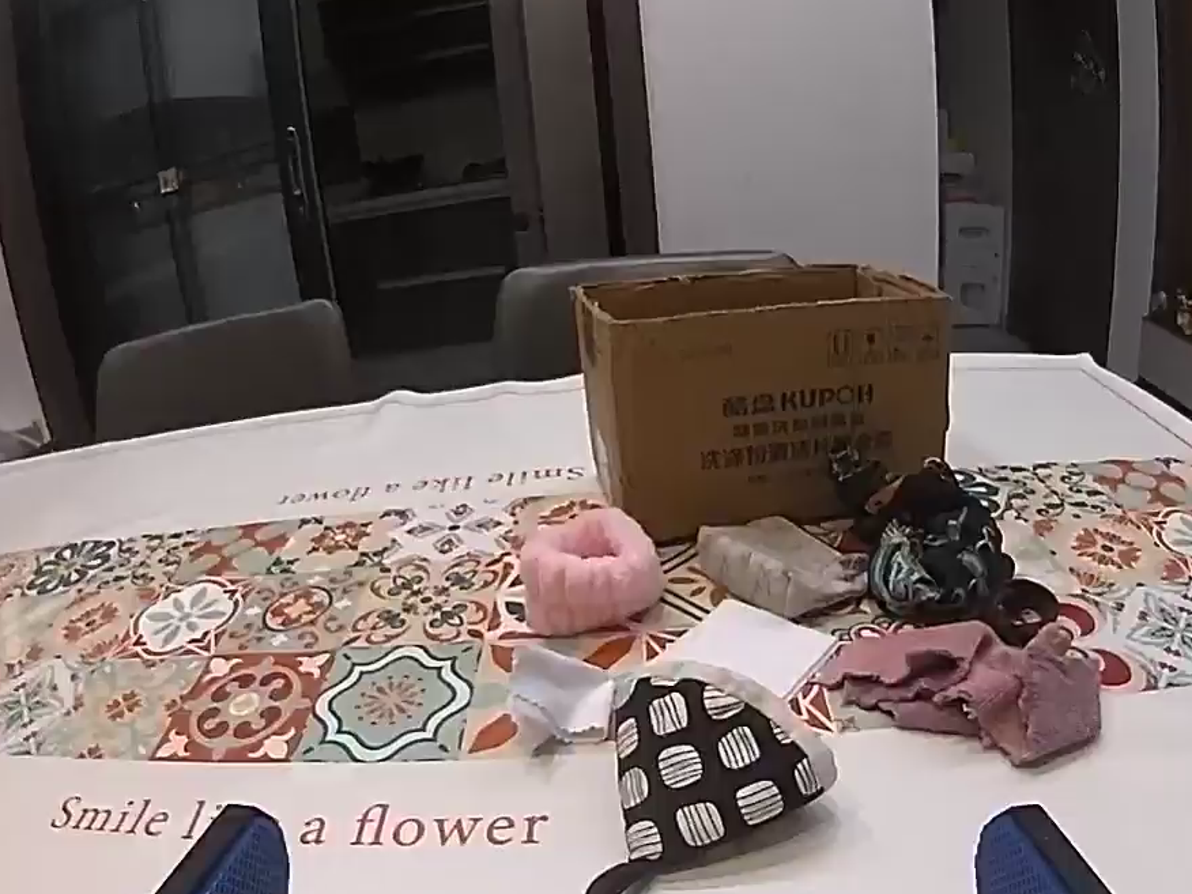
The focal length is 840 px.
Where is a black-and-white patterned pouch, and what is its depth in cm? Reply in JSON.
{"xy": [710, 773], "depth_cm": 32.4}
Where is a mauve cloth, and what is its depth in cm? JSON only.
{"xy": [983, 691], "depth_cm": 35.8}
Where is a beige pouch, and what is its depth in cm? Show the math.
Position in the image: (779, 569)
Edges: (703, 529), (849, 602)
Apparent size = √((849 - 703)² + (602 - 529)²) = 163 px
Real size ≈ 9.8 cm
Depth = focal length · real size / apparent size = 840 · 9.8 / 163 = 50.5 cm
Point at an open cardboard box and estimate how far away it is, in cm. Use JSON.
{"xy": [765, 392], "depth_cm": 50.8}
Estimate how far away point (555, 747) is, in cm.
39.5
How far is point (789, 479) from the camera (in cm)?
54.1
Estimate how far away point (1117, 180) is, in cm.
241.0
